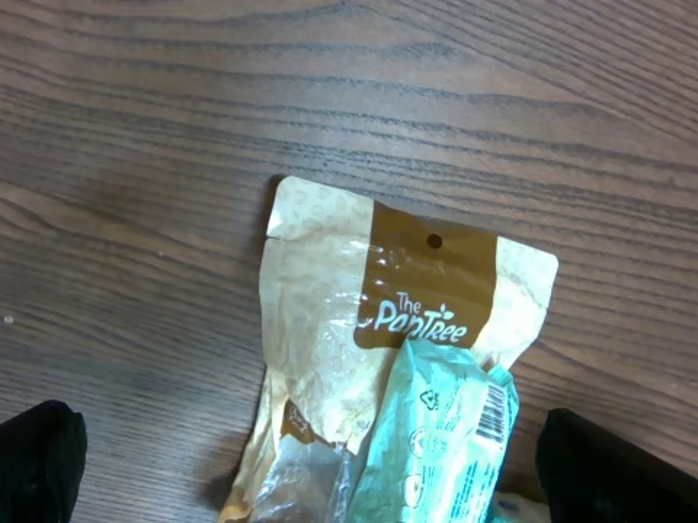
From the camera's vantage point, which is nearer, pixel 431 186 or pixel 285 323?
pixel 285 323

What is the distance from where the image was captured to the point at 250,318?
0.747 feet

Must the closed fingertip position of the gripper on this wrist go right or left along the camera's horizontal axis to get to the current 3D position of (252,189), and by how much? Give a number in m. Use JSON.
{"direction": "left", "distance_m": 0.035}

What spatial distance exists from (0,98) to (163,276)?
0.331 ft

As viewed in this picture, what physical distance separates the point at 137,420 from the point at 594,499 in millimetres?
209

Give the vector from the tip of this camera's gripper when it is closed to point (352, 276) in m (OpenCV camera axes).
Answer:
(0.011, -0.028, 0.105)

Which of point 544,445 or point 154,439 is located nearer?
point 544,445

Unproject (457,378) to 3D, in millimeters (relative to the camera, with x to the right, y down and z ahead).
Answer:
(47, 51, 210)

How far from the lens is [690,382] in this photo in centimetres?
29.4

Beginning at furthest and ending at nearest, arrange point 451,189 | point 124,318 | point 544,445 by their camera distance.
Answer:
point 451,189 → point 124,318 → point 544,445

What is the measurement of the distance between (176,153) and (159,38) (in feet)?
0.158

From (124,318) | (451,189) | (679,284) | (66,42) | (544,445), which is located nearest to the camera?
(544,445)

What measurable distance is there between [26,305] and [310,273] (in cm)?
13.2

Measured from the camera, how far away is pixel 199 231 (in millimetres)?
214

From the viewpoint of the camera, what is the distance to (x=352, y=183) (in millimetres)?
225

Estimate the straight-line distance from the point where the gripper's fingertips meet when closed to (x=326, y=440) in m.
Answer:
0.121

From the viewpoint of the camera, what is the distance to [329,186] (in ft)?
0.736

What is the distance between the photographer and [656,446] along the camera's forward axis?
300 mm

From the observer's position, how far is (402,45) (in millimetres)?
217

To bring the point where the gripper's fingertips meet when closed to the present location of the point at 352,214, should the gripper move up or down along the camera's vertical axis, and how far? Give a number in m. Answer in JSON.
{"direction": "up", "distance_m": 0.054}

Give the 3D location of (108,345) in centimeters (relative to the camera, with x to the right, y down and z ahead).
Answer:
(-11.5, 4.0, 21.5)

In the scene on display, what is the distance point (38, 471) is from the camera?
7.9cm

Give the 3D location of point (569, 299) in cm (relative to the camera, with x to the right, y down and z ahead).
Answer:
(11.8, 2.1, 26.5)

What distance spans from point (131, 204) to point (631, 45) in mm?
251

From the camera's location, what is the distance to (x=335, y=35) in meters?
0.210

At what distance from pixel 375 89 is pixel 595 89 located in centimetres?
11.1

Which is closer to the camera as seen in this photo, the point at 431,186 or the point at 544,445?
the point at 544,445
